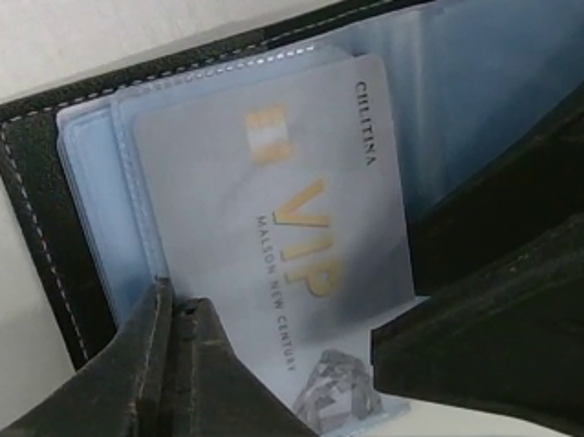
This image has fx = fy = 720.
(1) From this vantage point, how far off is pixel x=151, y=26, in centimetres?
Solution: That's 14 cm.
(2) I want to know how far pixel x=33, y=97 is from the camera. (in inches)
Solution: It's roughly 5 in from the lens.
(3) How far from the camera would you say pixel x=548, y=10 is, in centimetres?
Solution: Looks like 17 cm.
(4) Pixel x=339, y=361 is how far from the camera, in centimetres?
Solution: 17 cm, roughly.
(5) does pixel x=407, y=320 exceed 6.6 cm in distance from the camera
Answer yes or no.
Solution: Yes
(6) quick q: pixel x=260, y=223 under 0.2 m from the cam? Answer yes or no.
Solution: Yes
